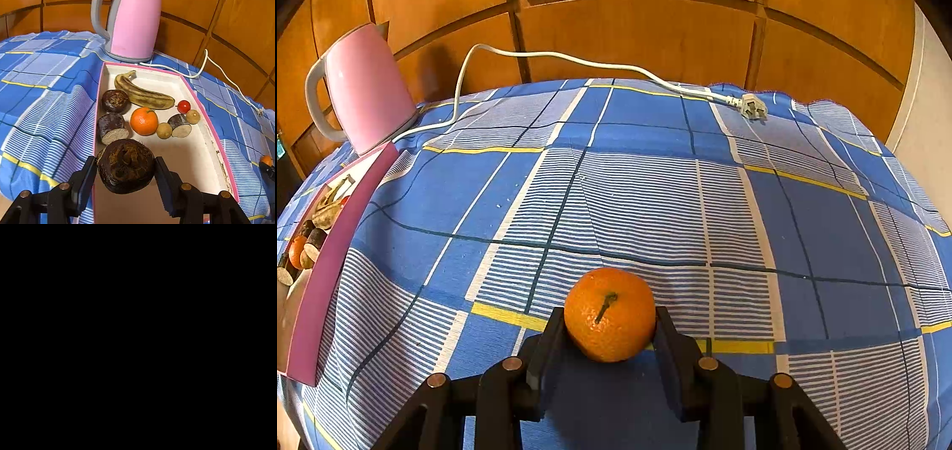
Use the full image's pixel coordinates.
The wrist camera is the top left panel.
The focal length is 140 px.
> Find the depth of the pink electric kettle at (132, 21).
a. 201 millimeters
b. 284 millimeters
b. 284 millimeters
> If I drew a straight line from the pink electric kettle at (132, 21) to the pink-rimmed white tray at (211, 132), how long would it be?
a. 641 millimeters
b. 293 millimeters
b. 293 millimeters
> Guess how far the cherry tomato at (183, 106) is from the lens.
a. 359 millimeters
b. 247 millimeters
b. 247 millimeters
